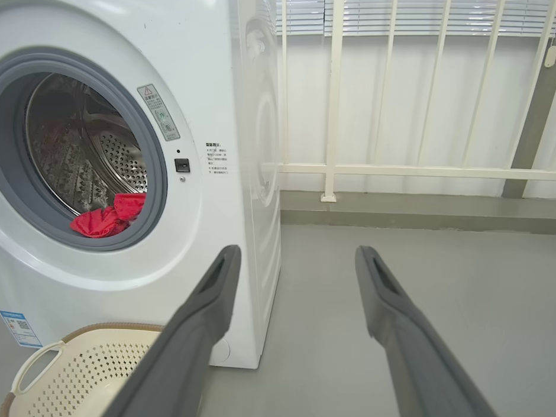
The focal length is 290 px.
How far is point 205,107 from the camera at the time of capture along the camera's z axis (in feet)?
1.30

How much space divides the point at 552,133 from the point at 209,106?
150.6 centimetres

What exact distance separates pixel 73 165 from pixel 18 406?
1.654 feet

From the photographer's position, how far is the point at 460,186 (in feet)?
4.45

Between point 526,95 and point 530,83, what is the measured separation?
62 millimetres

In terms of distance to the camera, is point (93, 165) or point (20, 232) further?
point (93, 165)

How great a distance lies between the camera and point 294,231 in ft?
3.84

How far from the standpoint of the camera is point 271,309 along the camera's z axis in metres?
0.77

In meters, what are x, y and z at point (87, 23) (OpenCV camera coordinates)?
(-0.255, -0.248, 0.380)

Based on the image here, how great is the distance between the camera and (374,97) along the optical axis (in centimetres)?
116.5

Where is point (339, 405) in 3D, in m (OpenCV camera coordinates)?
(0.115, 0.374, 0.540)

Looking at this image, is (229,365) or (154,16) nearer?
(154,16)

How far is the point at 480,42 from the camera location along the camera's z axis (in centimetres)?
108.1

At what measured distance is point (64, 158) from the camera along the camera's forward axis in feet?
2.24

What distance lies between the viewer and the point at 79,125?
72.6 cm

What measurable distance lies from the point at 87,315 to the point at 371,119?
3.793 ft

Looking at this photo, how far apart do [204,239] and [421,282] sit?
703 mm

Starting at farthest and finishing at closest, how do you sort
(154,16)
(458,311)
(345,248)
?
(345,248), (458,311), (154,16)

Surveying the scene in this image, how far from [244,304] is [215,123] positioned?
0.32 metres

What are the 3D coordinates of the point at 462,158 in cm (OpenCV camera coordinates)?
(82.1, -22.1, 124.5)

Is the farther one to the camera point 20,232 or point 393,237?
point 393,237

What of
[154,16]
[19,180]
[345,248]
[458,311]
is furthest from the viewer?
[345,248]

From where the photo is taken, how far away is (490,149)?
4.131 ft
